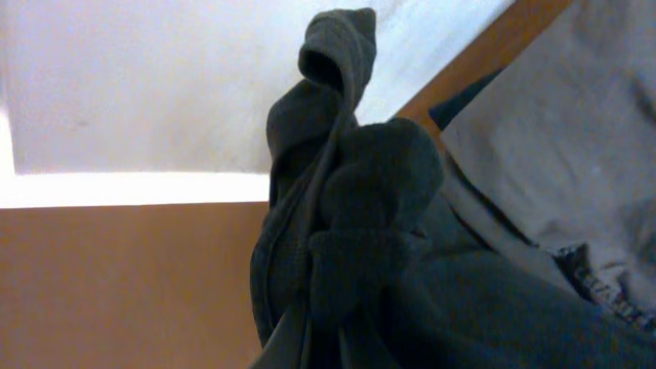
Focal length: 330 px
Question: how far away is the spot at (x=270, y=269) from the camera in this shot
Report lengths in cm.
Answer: Maybe 10.3 cm.

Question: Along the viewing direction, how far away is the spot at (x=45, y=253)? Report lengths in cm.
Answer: I'd say 28.3 cm.

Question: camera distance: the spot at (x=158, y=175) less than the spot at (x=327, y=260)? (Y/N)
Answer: N

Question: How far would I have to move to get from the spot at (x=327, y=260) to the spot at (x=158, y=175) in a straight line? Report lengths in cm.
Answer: Just about 32.5 cm.

